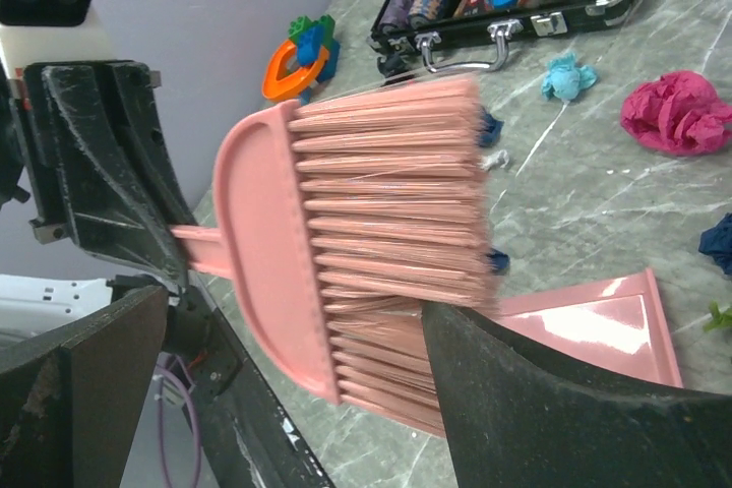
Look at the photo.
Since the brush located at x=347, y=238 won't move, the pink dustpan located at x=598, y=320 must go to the left in the image to meet it.
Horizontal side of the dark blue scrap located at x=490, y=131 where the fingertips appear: left
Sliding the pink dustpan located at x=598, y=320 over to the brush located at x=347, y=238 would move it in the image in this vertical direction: up.
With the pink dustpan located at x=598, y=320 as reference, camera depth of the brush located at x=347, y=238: closer.
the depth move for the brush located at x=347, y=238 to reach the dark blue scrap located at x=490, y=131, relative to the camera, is farther
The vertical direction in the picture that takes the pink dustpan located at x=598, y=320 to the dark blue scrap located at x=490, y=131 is up.
